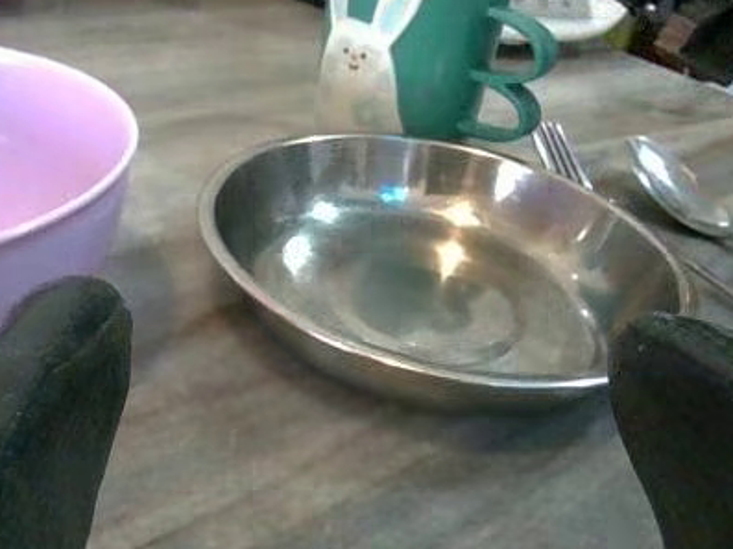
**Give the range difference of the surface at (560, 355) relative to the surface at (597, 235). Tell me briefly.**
That's about -4.0 cm.

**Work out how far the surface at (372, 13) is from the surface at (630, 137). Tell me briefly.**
I get 22.0 cm.

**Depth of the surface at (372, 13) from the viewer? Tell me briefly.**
31.1 cm, roughly.

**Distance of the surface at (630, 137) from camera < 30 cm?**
No.

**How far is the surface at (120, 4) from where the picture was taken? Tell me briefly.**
About 53.5 cm.

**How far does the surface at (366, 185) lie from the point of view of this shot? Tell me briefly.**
It's roughly 28.8 cm from the lens.

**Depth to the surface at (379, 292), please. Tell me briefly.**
It's about 25.2 cm away.

